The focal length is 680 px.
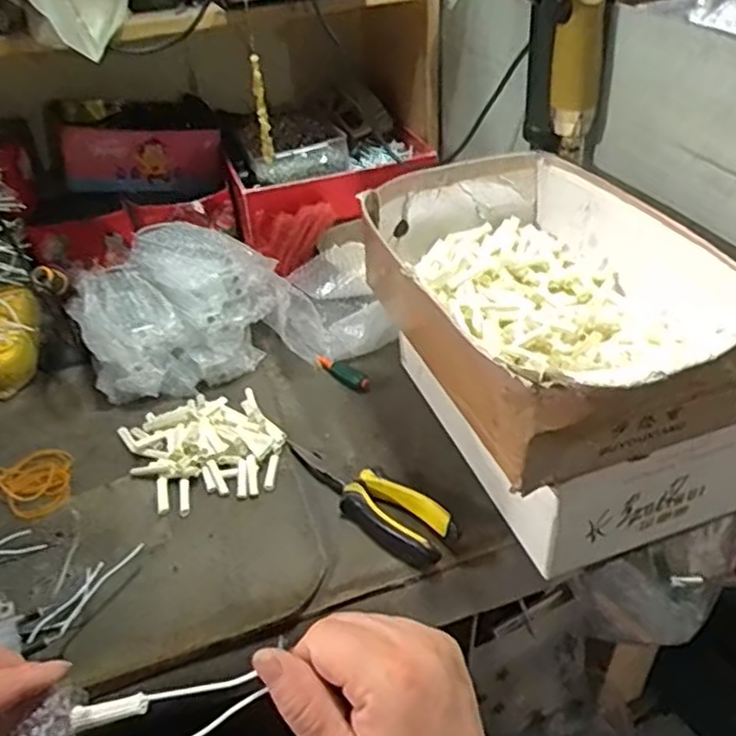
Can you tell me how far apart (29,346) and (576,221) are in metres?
0.557

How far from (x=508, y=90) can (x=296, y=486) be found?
1.420 feet

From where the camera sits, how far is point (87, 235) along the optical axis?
807 millimetres

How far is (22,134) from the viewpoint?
0.758 meters

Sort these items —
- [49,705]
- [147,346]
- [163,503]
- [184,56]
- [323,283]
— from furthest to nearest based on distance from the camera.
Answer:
[184,56] > [323,283] > [147,346] > [163,503] > [49,705]

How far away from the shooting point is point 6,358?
686 millimetres

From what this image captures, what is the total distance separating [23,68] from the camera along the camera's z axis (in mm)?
689

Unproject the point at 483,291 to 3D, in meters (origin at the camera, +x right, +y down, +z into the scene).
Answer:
(0.093, -0.061, 0.549)

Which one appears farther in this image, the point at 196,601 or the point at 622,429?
the point at 196,601

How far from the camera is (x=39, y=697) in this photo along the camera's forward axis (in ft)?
1.045

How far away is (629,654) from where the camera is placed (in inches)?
40.72

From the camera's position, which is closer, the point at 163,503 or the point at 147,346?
the point at 163,503

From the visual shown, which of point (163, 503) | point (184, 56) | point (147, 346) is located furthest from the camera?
point (184, 56)

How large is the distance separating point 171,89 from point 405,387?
592mm

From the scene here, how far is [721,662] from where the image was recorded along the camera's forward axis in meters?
1.215

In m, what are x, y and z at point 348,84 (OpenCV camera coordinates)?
(-0.029, -0.423, 1.022)

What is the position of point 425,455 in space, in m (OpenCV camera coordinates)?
(0.051, 0.078, 0.608)

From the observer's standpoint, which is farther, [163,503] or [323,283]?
[323,283]

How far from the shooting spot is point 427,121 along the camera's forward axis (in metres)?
0.887

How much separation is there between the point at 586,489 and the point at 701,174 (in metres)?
0.249

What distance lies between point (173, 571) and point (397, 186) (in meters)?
0.365

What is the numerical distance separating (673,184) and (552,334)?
0.164m

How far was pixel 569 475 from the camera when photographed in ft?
1.408
